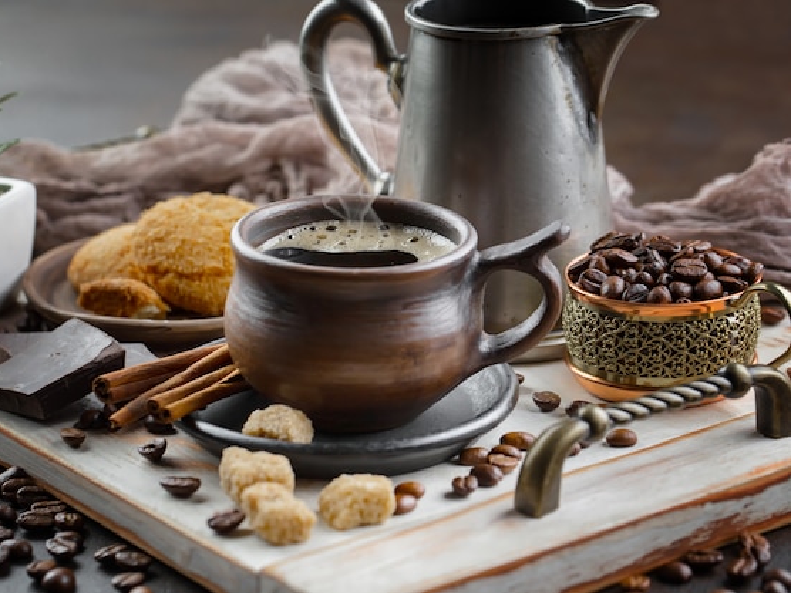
### Compute the depth of the brown ceramic coffee cup in camera coordinates.
(1) 63 inches
(2) 30 inches
(2) 30 inches

### Where along the depth axis is the spot at pixel (471, 324), counting from the camera?
(1) 31 inches
(2) 20 inches
(1) 31 inches

### Quick one: the spot at pixel (389, 451) or the ceramic plate under pastry, which is farther out from the camera?
(1) the ceramic plate under pastry
(2) the spot at pixel (389, 451)
(1) the ceramic plate under pastry

### Distance, the brown ceramic coffee cup at (376, 316) to the dark ceramic saucer at (373, 447)?
(1) 3 inches
(2) 2 inches
(3) 1 inch
(2) 2 inches

### Where along the depth axis is the pile of coffee beans at (660, 269), counting from the camera?
(1) 19 inches
(2) 32 inches
(2) 32 inches

### what depth is the chocolate bar piece at (30, 337) at
(1) 51 inches
(2) 34 inches
(2) 34 inches

